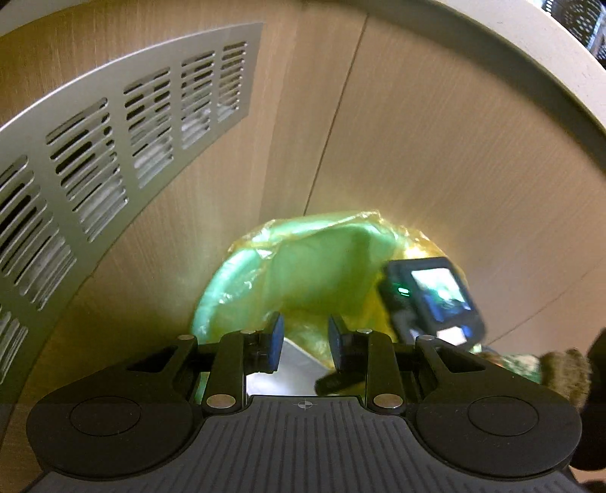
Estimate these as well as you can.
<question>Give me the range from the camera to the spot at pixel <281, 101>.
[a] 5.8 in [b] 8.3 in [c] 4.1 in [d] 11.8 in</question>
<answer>b</answer>
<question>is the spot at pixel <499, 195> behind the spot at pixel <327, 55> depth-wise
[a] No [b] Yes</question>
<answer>b</answer>
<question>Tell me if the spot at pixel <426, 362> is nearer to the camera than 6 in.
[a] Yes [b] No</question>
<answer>a</answer>
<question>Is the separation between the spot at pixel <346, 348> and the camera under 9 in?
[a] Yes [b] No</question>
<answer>a</answer>
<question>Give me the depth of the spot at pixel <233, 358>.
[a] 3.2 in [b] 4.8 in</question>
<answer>a</answer>
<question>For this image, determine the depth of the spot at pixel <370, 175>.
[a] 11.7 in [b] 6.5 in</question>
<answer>a</answer>
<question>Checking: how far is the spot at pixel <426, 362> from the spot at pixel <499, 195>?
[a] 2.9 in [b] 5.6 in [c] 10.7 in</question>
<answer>c</answer>
